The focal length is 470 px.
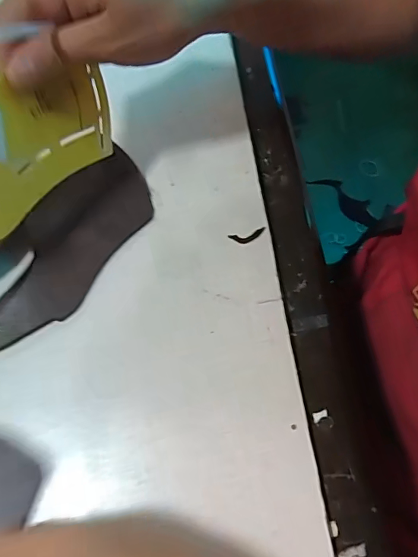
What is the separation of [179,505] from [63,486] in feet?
0.213

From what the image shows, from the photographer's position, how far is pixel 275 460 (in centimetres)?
26.8

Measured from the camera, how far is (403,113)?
1.240 meters

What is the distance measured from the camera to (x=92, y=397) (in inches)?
11.39

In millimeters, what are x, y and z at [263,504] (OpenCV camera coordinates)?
(31, 124, 259)

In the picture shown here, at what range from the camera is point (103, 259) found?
32.9 cm

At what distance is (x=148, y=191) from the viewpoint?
13.47 inches

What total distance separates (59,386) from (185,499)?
0.100 m

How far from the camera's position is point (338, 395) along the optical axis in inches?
11.22

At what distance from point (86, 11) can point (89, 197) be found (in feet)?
0.419

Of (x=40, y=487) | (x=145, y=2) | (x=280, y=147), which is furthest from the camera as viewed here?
(x=280, y=147)

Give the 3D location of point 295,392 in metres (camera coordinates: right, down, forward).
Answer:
(0.053, 0.069, 0.282)

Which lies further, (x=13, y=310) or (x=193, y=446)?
(x=13, y=310)

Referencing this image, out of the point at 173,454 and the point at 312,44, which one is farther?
the point at 312,44

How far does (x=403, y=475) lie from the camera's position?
369 mm

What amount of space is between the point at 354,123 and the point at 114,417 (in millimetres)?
1186

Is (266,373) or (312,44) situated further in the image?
(312,44)

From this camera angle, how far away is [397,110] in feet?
4.062

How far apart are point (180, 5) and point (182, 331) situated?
0.188m

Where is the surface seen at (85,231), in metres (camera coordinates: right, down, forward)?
(-0.084, -0.033, 0.333)

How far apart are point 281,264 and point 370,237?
5.80 inches

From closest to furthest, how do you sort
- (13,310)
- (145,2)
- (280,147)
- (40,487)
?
(145,2)
(40,487)
(13,310)
(280,147)

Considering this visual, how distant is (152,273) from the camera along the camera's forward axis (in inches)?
12.55
